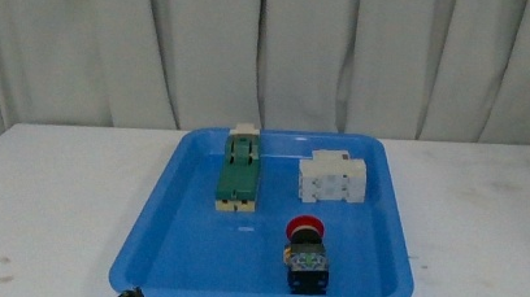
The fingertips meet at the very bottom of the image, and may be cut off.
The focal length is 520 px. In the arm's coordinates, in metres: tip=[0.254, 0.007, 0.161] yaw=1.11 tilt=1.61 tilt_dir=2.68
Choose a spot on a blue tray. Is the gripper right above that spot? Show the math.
Blue tray: at (196, 256)
Spot straight below the gripper: below the picture
Error right in the picture ≈ -0.103 m
Error up in the picture ≈ 0.345 m
Picture right, in the arm's axes = (cos(yaw), sin(yaw)) = (cos(1.11), sin(1.11)) = (0.445, 0.896)
Picture up, in the arm's axes = (-sin(yaw), cos(yaw)) = (-0.896, 0.445)
Move = error right × picture right + error up × picture up = -0.103 × (0.445, 0.896) + 0.345 × (-0.896, 0.445) = (-0.355, 0.061) m
Goal = tip + move = (0.254, 0.007) + (-0.355, 0.061) = (-0.101, 0.068) m
Distance to move = √((-0.355)² + 0.061²) = 0.360 m
Lined up (within 0.02 m)? 0.360 ≥ 0.02, so no
